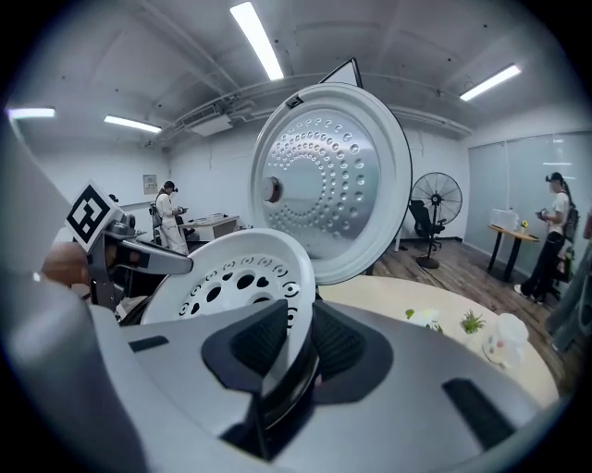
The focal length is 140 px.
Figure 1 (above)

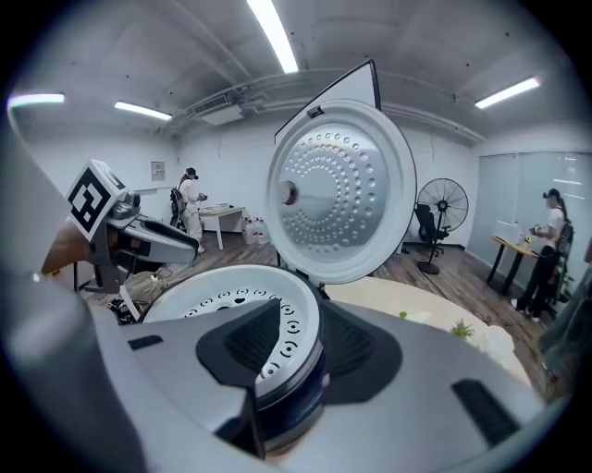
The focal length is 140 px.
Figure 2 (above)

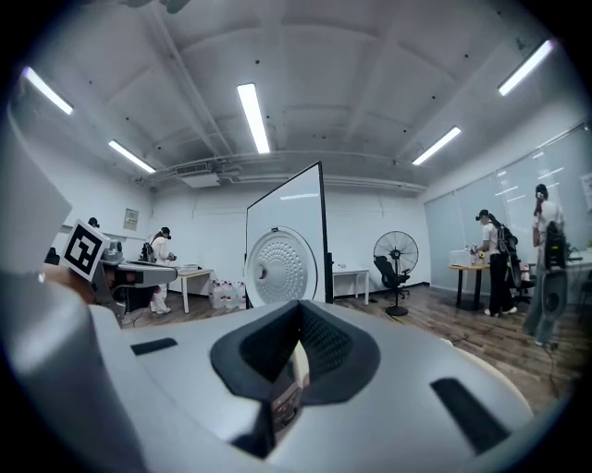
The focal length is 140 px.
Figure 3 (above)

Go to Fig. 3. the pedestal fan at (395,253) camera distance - 2.1m
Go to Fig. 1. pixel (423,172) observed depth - 2.3m
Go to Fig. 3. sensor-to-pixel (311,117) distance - 2.3m
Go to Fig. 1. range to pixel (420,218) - 2.2m
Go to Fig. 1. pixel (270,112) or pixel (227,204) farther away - Pixel (227,204)
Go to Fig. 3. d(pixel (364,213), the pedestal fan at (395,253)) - 1.5m
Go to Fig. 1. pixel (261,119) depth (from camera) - 2.5m
